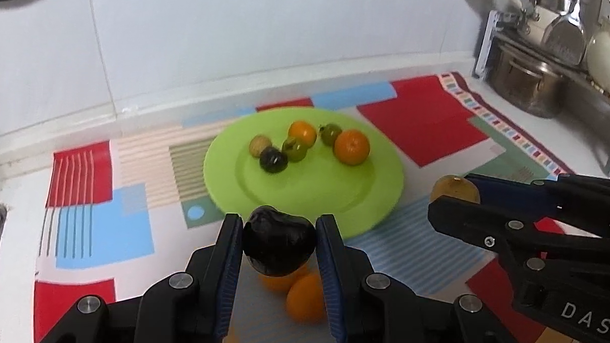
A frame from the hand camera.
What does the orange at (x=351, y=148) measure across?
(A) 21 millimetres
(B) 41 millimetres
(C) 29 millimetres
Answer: (B) 41 millimetres
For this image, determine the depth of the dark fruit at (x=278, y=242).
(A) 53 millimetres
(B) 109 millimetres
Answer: (B) 109 millimetres
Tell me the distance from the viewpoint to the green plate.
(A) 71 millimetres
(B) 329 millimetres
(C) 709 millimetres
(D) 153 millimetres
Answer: (B) 329 millimetres
